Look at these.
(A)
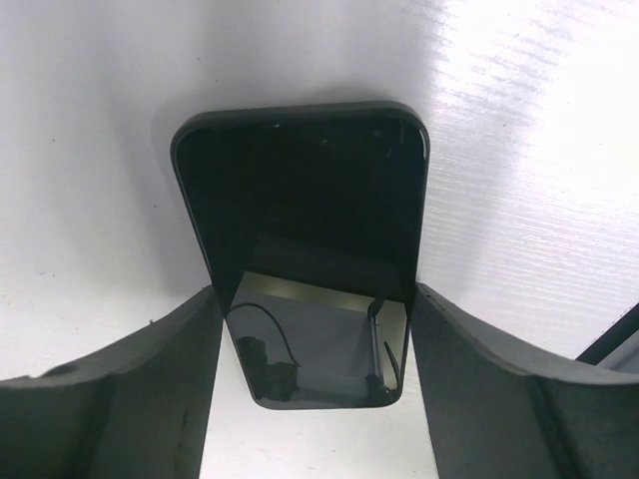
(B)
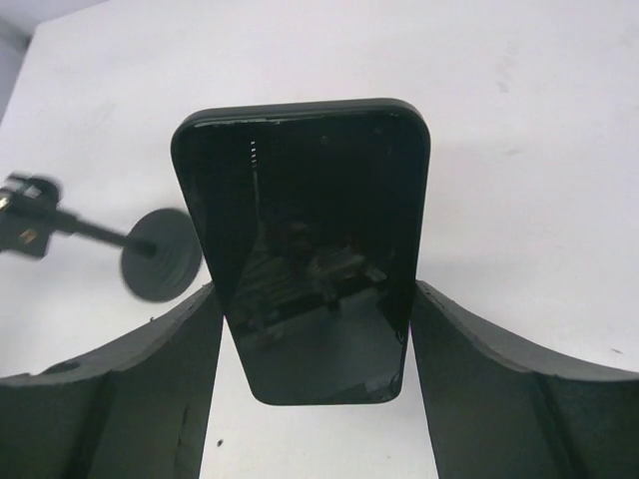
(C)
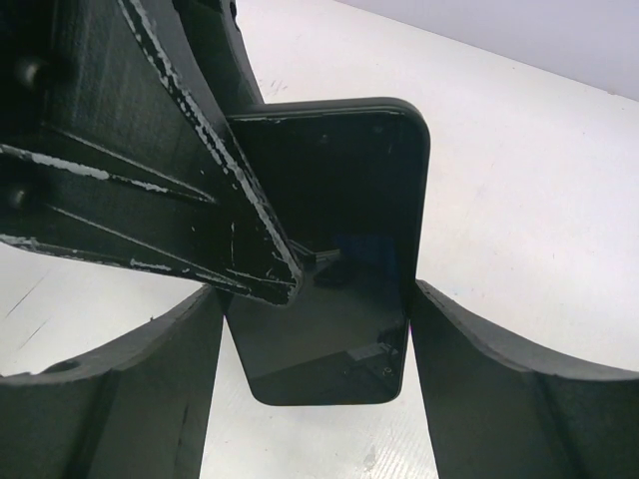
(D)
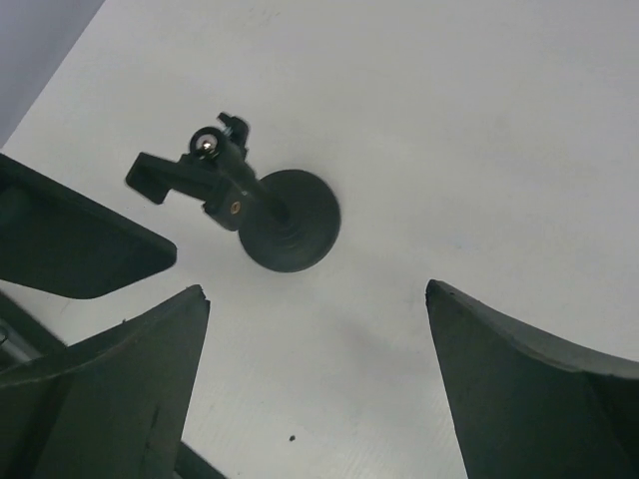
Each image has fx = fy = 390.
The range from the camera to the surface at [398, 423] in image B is 12 inches.
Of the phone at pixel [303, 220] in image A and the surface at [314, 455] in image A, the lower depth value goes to the phone at pixel [303, 220] in image A.
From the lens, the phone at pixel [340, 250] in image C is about 5 inches away.
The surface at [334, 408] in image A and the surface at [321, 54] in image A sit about 6 inches from each other.
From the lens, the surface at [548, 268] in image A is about 6 inches away.
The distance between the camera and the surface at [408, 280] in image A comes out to 5 inches.
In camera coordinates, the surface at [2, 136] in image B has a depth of 26 inches.
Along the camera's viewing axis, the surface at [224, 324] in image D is 16 inches out.
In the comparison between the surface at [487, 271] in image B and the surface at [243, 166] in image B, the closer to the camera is the surface at [243, 166] in image B.
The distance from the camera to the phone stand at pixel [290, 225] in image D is 16 inches.
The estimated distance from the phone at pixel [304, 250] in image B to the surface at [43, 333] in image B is 20 inches.
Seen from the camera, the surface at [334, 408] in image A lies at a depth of 7 inches.
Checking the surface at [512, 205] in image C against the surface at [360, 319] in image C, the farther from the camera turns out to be the surface at [512, 205] in image C.
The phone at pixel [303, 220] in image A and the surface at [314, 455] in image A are 7 inches apart.
